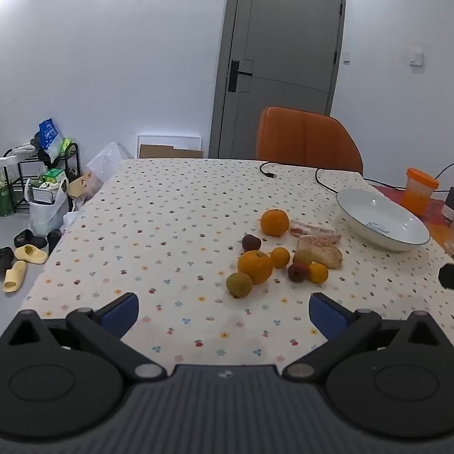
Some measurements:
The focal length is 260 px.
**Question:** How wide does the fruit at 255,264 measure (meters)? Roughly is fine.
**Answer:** approx. 0.04 metres

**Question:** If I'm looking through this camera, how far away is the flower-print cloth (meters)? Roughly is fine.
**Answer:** approx. 0.36 metres

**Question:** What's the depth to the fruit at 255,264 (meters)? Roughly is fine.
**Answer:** approx. 0.28 metres

